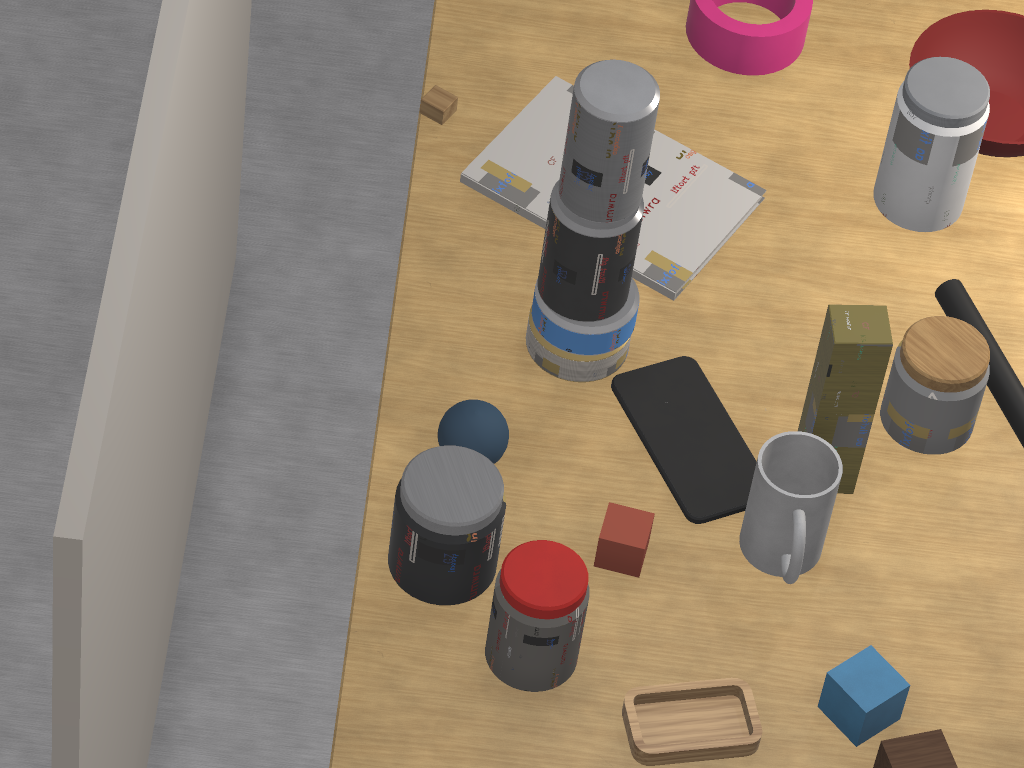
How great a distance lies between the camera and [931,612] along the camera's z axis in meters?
2.984

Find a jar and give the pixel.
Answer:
(932, 144)

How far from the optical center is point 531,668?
2.868 meters

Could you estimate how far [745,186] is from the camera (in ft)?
10.646

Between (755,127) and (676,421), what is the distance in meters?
0.352

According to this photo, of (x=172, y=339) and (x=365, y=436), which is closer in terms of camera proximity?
(x=172, y=339)

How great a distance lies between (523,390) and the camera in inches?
121.64

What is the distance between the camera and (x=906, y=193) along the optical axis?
3208 millimetres

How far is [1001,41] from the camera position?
3.359 metres

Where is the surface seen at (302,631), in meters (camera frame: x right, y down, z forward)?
(-0.203, 0.239, 3.683)

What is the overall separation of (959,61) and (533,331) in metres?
0.431

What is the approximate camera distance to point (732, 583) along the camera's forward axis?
2984 millimetres

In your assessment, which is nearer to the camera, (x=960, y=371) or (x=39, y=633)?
(x=960, y=371)

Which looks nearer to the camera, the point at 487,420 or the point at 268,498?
the point at 487,420

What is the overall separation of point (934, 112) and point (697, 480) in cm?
37.4

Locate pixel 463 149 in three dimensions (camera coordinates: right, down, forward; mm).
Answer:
(-41, -200, 3255)

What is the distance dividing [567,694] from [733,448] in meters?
0.280

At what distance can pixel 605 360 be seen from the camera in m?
3.082
